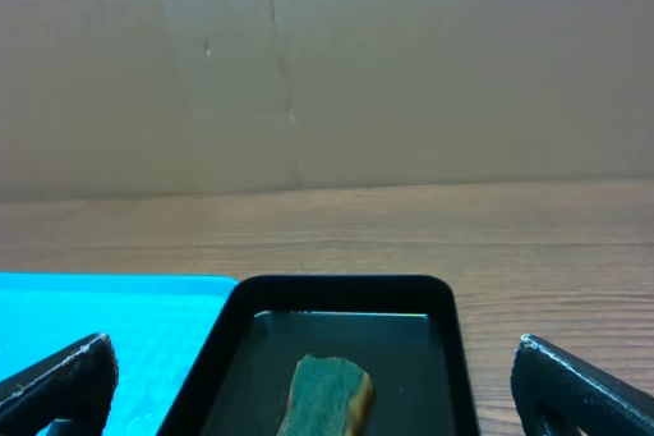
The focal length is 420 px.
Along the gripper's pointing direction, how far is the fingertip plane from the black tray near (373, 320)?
The black tray near (373, 320) is 21.6 cm ahead.
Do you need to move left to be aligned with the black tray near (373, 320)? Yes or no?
no
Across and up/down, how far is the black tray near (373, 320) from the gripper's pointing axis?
Shift 5.3 cm right and 17.1 cm down.
